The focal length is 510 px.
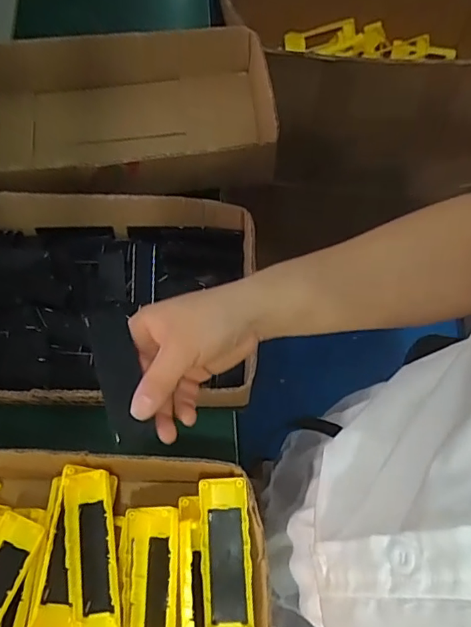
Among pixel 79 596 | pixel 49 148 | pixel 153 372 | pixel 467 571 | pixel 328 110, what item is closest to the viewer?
pixel 467 571

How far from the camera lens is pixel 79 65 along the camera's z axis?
74.8 centimetres

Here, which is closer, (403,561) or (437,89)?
(403,561)

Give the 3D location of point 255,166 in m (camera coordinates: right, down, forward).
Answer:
(0.023, -0.176, 0.641)

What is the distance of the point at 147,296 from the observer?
582 mm

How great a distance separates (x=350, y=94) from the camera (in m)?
0.785

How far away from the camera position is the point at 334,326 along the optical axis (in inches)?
15.09

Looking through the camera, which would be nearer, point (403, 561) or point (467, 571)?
point (467, 571)

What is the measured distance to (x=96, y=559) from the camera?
1.419ft

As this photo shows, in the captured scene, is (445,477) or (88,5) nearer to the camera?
(445,477)

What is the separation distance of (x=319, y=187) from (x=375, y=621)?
0.834 meters

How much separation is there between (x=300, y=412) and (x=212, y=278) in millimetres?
544

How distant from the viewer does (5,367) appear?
1.757 ft

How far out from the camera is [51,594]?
1.370ft

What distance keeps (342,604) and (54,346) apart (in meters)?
0.418

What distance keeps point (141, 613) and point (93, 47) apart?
711mm

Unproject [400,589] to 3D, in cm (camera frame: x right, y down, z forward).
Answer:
(7.1, 11.9, 21.5)

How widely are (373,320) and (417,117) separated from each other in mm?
559

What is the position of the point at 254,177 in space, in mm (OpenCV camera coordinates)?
(23, -168, 660)

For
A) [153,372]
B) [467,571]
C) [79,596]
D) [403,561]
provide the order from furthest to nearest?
[79,596] > [153,372] > [403,561] > [467,571]

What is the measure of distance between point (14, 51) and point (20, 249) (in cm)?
31.5

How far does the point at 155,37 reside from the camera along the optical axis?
0.726 meters

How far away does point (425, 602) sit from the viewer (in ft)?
0.667
